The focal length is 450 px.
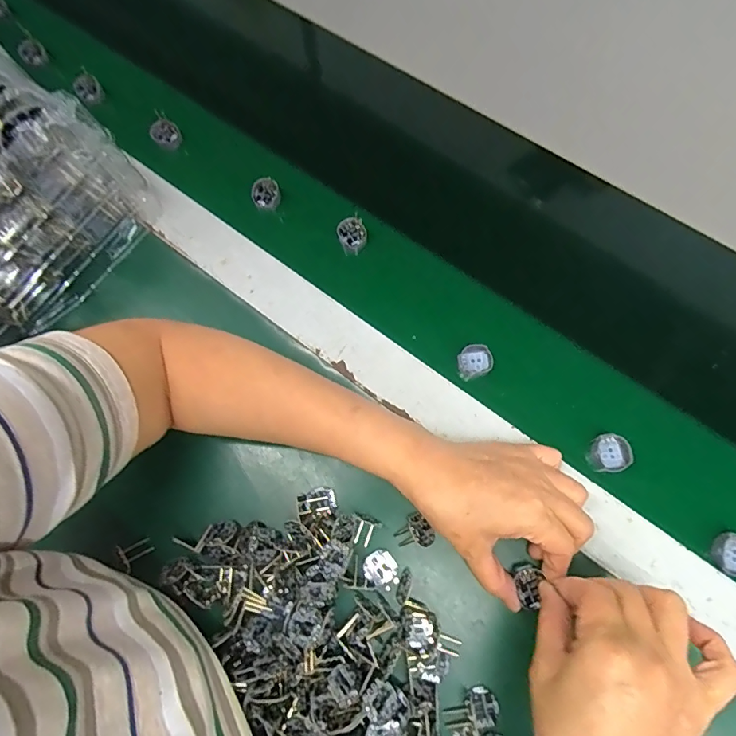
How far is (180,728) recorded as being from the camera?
0.813 feet

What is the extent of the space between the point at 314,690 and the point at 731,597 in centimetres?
30.0

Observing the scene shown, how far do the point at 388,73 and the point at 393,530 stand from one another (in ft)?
2.74

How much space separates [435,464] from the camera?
0.994 ft

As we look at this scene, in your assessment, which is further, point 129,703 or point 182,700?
point 182,700

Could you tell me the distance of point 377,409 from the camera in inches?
12.65

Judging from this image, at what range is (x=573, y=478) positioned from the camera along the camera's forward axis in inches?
13.08

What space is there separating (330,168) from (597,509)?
0.96 meters

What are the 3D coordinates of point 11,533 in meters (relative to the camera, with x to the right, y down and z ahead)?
(-0.181, 0.084, 0.231)

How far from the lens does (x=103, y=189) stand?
393 millimetres

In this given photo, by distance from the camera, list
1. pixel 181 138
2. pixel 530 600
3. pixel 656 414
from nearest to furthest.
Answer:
pixel 530 600 < pixel 656 414 < pixel 181 138

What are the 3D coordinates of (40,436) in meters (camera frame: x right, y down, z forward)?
(-0.169, 0.035, 0.234)

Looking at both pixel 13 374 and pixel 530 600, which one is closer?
pixel 13 374

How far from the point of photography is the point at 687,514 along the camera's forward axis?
0.35 meters

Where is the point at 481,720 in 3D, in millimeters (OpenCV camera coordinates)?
(77, 239, 304)

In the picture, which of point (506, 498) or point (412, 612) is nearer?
point (506, 498)

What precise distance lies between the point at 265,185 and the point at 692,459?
445 mm

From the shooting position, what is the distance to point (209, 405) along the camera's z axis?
0.32 meters

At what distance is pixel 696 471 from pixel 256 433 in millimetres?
347

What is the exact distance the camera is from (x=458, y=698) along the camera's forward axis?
31.0 centimetres

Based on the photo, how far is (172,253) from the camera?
0.43 meters

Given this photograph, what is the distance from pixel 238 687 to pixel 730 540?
36.5cm

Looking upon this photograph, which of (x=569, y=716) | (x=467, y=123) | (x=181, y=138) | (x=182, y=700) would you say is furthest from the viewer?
(x=467, y=123)
